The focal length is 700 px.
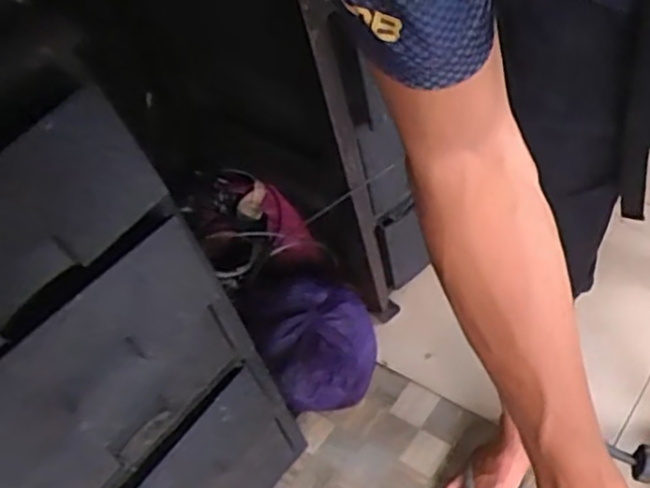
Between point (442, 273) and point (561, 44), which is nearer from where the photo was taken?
point (442, 273)

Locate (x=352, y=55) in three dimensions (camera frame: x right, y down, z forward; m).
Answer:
(0.047, -0.251, 0.972)

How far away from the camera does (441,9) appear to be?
1.056 feet

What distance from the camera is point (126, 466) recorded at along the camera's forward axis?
89.7 centimetres

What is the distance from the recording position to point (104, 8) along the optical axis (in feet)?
3.43

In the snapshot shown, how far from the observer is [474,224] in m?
0.41

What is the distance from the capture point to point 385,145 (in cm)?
110.1

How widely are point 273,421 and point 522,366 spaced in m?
0.71

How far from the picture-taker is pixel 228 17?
1.05m

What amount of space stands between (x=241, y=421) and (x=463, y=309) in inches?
25.03

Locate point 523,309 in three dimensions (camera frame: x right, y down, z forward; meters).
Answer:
(0.123, 0.040, 0.409)

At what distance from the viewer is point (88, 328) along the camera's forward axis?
72.5cm

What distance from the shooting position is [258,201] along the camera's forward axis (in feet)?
4.51

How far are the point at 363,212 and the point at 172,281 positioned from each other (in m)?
0.43

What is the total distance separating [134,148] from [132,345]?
210mm

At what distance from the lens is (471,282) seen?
1.360 ft

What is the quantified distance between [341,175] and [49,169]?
0.51 metres

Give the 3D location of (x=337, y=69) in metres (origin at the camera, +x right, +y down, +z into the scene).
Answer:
(0.027, -0.229, 0.963)

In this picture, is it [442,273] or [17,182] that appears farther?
[17,182]

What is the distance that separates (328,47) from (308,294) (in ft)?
1.42
